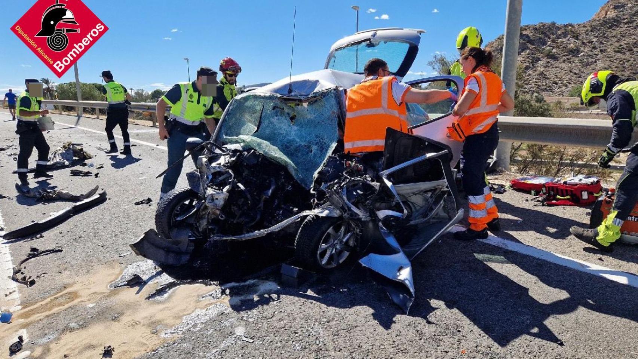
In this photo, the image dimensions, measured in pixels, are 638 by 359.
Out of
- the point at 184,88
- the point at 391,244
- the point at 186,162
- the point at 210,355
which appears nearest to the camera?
the point at 210,355

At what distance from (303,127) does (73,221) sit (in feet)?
10.9

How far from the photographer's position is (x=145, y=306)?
3188 mm

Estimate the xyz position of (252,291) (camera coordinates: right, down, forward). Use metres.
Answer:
(-0.50, 0.85, 3.26)

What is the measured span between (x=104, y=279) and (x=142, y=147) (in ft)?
24.9

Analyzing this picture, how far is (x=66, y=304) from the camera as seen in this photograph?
3.33 m

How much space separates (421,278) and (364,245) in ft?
1.75

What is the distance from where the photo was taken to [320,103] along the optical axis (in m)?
4.37

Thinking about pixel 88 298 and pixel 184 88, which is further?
pixel 184 88

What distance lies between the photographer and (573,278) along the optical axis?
128 inches

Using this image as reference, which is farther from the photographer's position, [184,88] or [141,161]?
[141,161]

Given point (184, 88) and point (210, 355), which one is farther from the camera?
point (184, 88)

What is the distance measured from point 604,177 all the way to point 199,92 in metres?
6.59

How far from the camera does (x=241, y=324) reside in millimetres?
2814

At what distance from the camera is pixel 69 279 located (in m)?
3.79

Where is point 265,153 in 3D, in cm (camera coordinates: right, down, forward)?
(-50, -24, 405)

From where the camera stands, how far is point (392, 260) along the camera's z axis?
322cm

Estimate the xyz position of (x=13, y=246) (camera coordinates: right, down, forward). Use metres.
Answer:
(-3.35, 0.74, 4.74)

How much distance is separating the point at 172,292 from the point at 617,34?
53096 mm

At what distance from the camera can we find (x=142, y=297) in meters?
3.35

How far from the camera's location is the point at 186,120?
5.59m

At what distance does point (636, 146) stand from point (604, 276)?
1.22m

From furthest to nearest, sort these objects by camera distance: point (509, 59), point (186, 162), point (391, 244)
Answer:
point (186, 162), point (509, 59), point (391, 244)
